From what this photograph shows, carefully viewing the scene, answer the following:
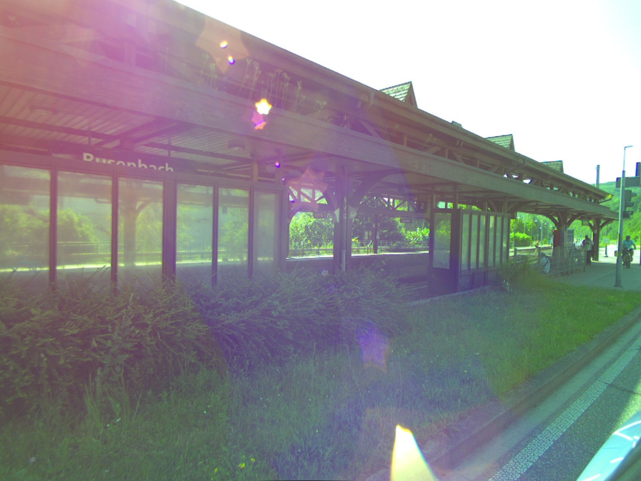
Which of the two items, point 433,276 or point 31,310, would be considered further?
point 433,276

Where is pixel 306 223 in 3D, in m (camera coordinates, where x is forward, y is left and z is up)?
(38.18, 1.32, 1.53)

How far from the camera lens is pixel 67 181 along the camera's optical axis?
4050mm

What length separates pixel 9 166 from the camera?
3700mm

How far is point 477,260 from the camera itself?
11563 millimetres

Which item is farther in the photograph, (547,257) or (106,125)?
(547,257)

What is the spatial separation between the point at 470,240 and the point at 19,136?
10275mm

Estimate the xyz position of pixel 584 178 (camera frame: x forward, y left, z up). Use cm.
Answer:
(2294, -1493, 334)

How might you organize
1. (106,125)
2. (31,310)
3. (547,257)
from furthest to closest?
1. (547,257)
2. (31,310)
3. (106,125)

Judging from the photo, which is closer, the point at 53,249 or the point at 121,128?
the point at 53,249

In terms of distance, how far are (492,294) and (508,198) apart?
7.90m

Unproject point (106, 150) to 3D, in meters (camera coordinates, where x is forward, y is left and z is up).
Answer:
(5.44, 2.98, 1.21)

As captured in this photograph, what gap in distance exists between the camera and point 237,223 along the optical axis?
5.58 m

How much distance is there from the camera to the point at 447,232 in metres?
11.0

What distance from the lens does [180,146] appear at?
659cm

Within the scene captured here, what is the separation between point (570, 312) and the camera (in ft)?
25.1

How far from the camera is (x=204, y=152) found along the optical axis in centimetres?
698

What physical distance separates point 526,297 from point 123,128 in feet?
28.7

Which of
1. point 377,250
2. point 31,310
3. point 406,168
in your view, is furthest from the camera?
point 377,250

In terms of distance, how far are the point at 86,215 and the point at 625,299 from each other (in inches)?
428

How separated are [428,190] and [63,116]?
10.7 meters

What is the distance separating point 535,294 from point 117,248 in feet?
29.3

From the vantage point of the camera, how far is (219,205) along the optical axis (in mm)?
5380
